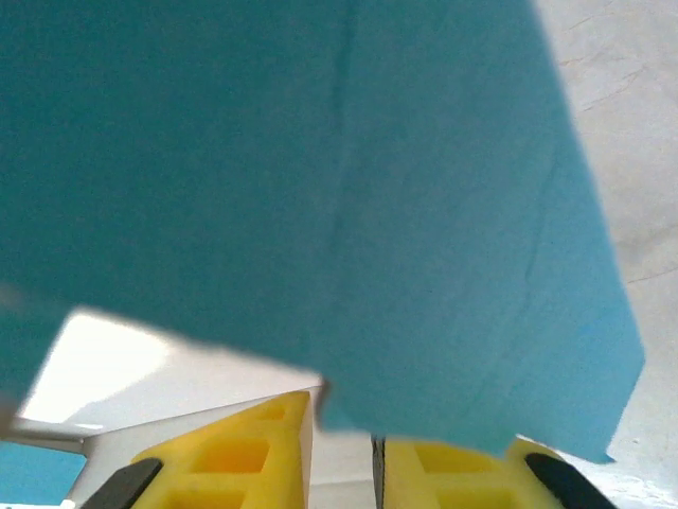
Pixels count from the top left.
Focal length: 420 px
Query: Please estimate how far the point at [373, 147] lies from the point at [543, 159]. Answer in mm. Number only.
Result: 80
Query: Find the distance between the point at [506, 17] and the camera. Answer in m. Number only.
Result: 0.182
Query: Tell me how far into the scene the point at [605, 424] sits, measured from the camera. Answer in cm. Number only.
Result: 18.3
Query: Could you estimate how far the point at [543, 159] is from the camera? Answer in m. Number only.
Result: 0.182
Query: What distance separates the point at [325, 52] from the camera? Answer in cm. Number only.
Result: 15.7
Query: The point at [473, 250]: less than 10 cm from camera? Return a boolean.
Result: false
